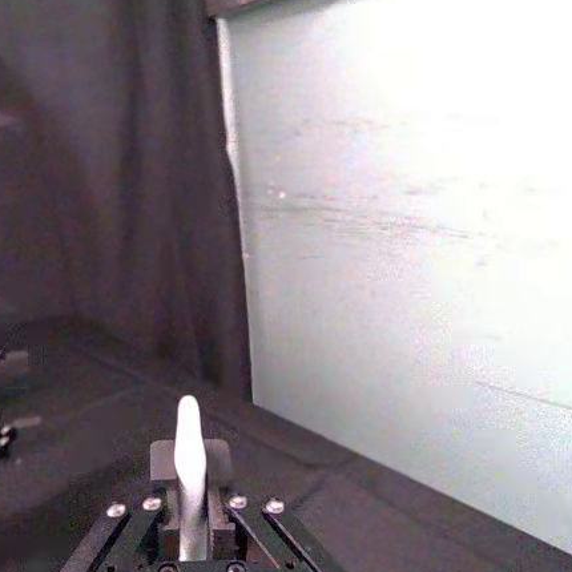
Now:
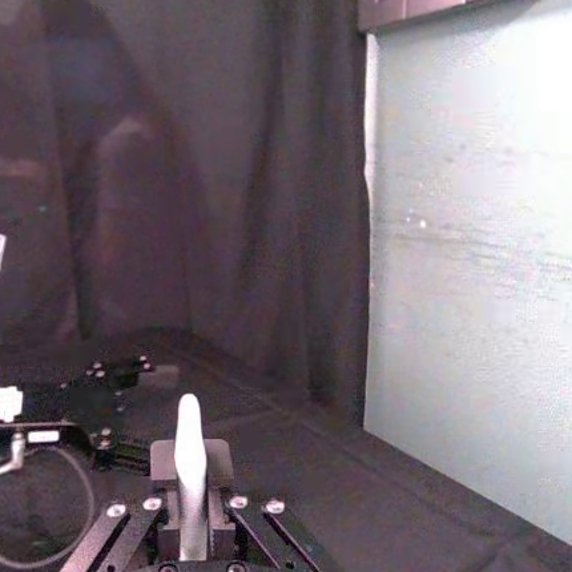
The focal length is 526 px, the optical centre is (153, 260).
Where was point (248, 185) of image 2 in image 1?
[119, 171]
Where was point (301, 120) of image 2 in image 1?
[163, 104]
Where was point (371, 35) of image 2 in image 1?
[220, 20]
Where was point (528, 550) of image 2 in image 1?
[347, 474]
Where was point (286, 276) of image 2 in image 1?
[166, 255]
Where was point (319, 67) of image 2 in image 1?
[175, 52]
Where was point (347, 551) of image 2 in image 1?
hidden
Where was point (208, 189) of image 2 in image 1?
[80, 178]
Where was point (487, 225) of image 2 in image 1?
[333, 191]
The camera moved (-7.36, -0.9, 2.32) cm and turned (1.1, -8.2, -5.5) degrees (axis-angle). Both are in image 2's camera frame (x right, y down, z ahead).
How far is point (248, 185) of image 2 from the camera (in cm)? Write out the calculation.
Match in image 1: (119, 171)
Lens distortion: small
Without the rotation = (119, 171) rotated by (-1.1, 8.2, 5.5) degrees = (202, 182)
Disparity in x = 202 − 248 = -46 px
Pixels from centre = 202 − 153 = 49 px
Depth = (focal length × move right − pixels from centre × move ahead) / disparity = (526 × (-7.36) − 49 × 2.32) / (-46) = (-3871.36 − 113.68) / (-46) = -3985.04 / (-46) = 86.6 cm
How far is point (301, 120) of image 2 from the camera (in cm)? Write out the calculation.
Match in image 1: (163, 104)
Lens distortion: small
Without the rotation = (163, 104) rotated by (-1.1, 8.2, 5.5) degrees = (253, 118)
Disparity in x = 253 − 301 = -48 px
Pixels from centre = 253 − 153 = 100 px
Depth = (focal length × move right − pixels from centre × move ahead) / disparity = (526 × (-7.36) − 100 × 2.32) / (-48) = (-3871.36 − 232) / (-48) = -4103.36 / (-48) = 85.5 cm
